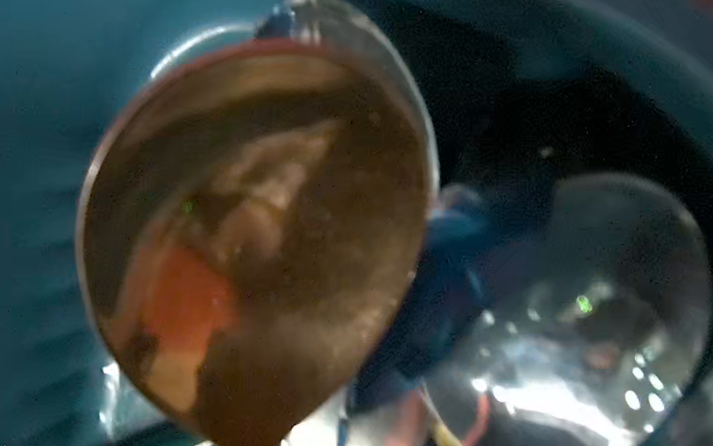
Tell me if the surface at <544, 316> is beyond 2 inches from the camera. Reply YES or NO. YES
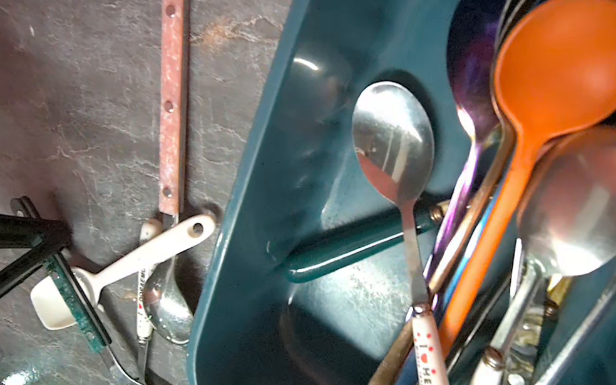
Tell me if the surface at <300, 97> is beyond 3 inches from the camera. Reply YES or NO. YES
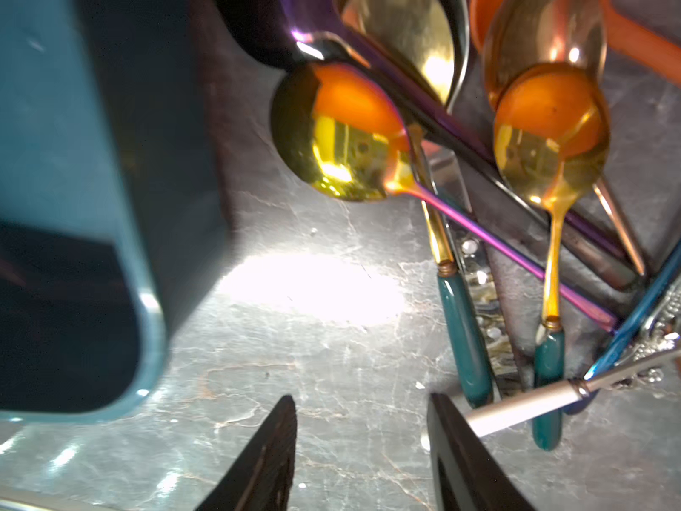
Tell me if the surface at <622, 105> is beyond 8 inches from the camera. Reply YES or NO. NO
